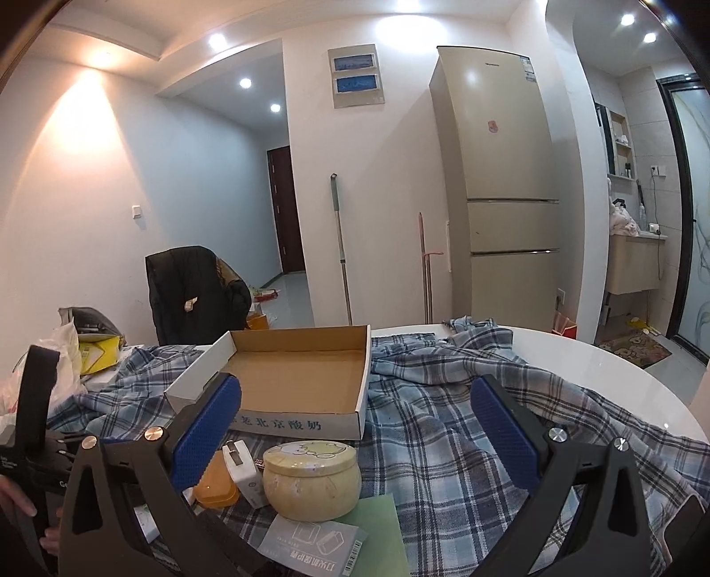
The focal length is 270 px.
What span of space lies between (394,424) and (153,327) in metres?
2.16

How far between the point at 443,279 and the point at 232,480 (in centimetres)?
167.3

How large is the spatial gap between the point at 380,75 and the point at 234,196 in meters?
2.44

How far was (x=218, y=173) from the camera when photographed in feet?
8.76

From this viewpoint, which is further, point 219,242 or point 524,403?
point 219,242

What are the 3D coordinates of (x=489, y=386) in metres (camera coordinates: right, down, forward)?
(0.050, 0.033, 0.089)

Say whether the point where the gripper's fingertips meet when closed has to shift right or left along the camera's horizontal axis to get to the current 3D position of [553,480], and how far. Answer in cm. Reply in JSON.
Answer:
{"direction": "right", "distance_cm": 4.8}

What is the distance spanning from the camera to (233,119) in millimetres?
2828

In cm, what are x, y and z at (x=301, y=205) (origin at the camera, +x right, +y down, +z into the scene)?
(-33.4, -58.1, 166.1)

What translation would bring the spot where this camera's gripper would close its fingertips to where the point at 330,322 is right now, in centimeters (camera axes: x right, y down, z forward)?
(-16.5, 14.4, 175.0)

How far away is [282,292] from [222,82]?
2673 mm

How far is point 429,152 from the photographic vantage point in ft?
4.83

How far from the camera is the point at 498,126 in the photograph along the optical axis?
94.9cm

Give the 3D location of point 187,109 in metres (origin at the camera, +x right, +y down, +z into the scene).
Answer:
(-1.722, -1.923, 1.918)

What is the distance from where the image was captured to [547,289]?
1.17 m

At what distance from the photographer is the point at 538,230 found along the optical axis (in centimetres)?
107.8

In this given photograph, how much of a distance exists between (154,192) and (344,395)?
237.3 centimetres

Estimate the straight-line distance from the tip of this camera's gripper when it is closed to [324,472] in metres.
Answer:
0.08

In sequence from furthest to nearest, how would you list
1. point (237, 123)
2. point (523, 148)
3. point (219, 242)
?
point (237, 123) > point (219, 242) > point (523, 148)

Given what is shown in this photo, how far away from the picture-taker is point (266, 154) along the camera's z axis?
4008mm

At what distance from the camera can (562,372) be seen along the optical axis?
0.28m

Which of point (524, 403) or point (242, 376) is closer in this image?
point (524, 403)

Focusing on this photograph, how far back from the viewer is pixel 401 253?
167.8 cm

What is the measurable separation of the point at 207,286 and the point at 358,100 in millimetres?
1455

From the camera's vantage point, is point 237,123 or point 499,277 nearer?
point 499,277

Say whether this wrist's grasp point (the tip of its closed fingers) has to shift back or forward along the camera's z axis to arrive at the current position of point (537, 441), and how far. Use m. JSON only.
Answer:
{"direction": "back", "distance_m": 0.072}

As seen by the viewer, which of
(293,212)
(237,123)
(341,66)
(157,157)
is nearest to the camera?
(341,66)
